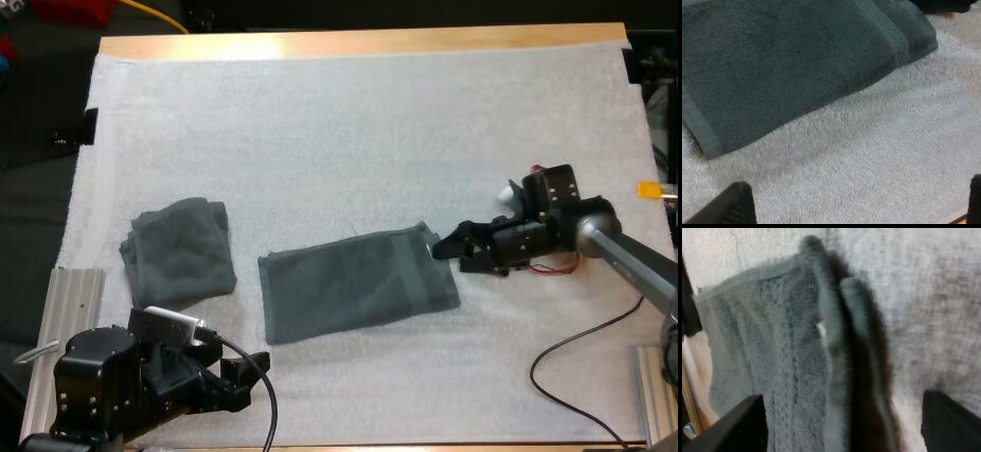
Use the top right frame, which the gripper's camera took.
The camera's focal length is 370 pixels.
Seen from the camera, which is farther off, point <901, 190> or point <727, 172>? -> Farther: point <901, 190>
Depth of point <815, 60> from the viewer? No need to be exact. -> Around 37 centimetres.
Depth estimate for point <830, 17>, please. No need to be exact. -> I'd estimate 40 centimetres.
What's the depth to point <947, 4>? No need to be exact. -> Point <947, 4> sits about 44 centimetres away.
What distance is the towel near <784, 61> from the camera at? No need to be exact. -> Around 36 centimetres.
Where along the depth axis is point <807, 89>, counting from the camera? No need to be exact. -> About 36 centimetres from the camera.
